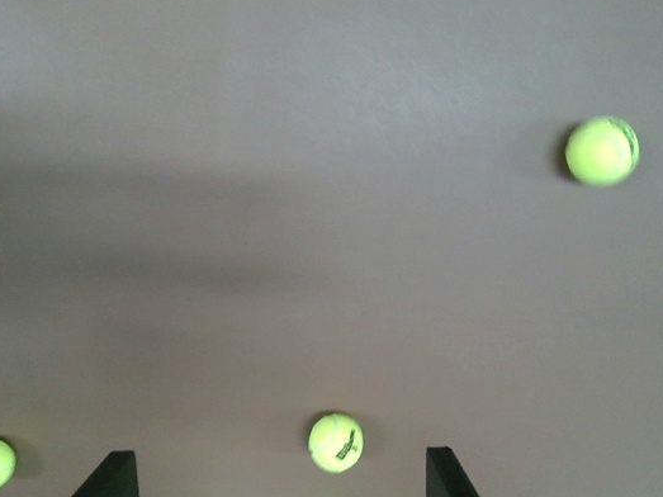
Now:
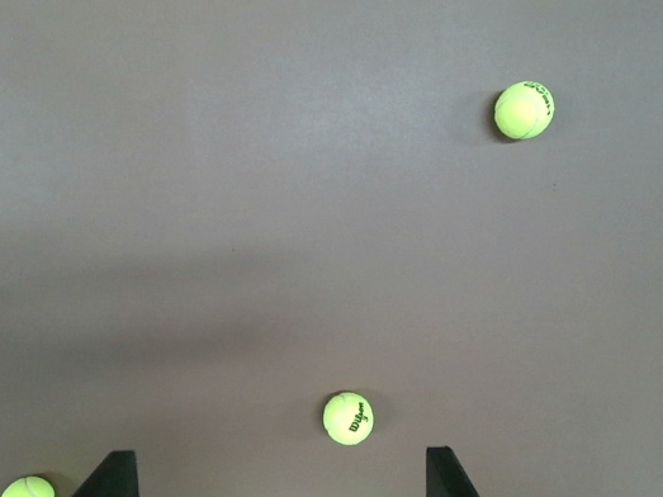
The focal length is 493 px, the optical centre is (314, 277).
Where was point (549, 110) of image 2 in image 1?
[632, 158]
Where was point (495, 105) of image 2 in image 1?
[568, 138]
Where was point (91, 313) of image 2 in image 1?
[79, 282]
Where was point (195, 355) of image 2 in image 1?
[185, 346]
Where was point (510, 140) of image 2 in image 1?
[577, 180]
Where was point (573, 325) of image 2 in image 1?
[594, 388]
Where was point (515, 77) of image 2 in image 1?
[599, 112]
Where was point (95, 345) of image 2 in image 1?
[79, 316]
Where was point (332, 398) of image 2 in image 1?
[323, 418]
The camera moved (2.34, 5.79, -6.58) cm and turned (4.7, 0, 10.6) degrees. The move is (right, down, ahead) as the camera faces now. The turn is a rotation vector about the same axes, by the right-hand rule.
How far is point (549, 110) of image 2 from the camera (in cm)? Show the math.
Same point in image 1: (632, 158)
Lens distortion: small
With the camera's turn undone = (632, 158) rotated by (-4.7, 0, -10.6) degrees = (602, 145)
Shift in x = 602 − 549 = 53 px
Pixels from centre = 602 − 314 = 288 px
Depth = (focal length × move right − pixels from centre × move ahead) ÷ shift = (493 × 2.34 − 288 × (-6.58)) ÷ 53 = (1153.62 − (-1895.04)) ÷ 53 = 3048.66 ÷ 53 = 57.5 cm
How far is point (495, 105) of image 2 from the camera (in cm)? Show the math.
Same point in image 1: (568, 138)
Lens distortion: small
With the camera's turn undone = (568, 138) rotated by (-4.7, 0, -10.6) degrees = (537, 138)
Shift in x = 537 − 495 = 42 px
Pixels from centre = 537 − 314 = 223 px
Depth = (focal length × move right − pixels from centre × move ahead) ÷ shift = (493 × 2.34 − 223 × (-6.58)) ÷ 42 = (1153.62 − (-1467.34)) ÷ 42 = 2620.96 ÷ 42 = 62.4 cm
